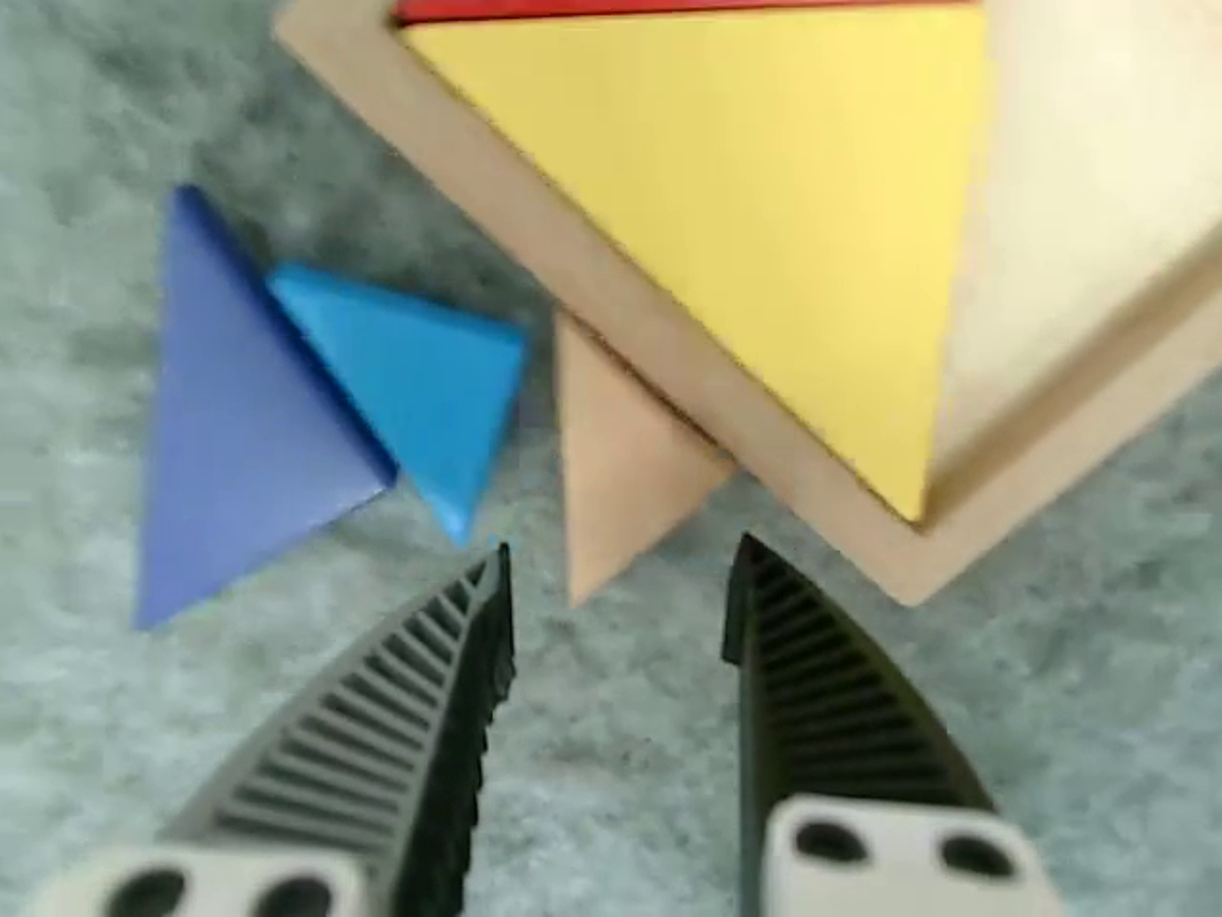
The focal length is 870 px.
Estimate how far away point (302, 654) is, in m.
0.139
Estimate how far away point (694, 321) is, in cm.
11.0
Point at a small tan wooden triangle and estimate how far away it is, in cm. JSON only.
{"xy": [642, 469], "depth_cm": 12.2}
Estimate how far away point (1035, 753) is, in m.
0.155
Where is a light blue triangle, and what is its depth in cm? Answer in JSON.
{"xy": [430, 373], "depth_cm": 11.2}
